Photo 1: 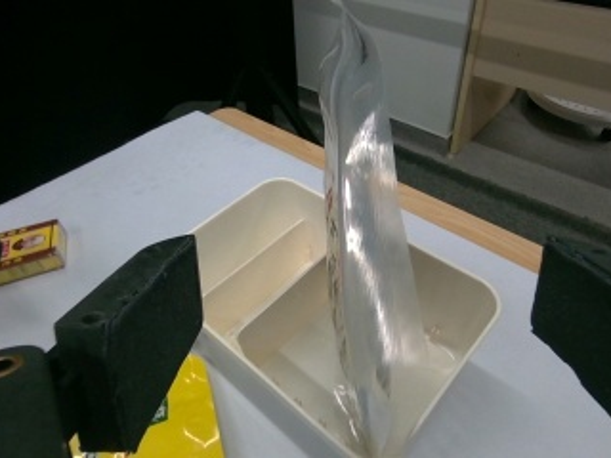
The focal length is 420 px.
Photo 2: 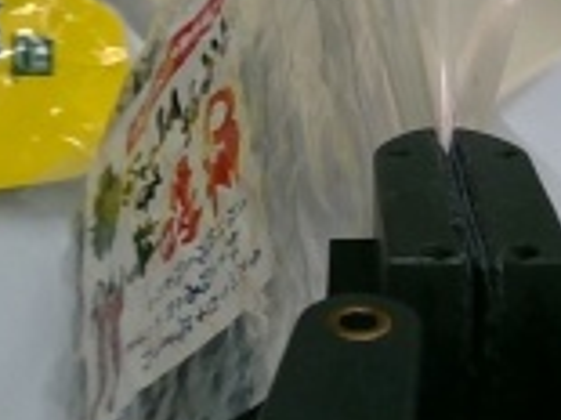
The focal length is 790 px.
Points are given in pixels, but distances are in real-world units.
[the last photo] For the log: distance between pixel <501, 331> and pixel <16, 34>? roughly 35.9 centimeters
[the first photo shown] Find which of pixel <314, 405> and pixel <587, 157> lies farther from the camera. pixel <587, 157>
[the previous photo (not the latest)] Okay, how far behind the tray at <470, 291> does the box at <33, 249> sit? roughly 15.2 centimeters
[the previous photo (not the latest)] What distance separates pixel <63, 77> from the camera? roughly 137.8 centimeters
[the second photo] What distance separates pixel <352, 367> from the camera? roughly 6.7 centimeters
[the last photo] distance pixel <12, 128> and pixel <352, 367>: roughly 32.6 centimeters
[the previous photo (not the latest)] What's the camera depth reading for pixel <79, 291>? roughly 43.6 centimeters
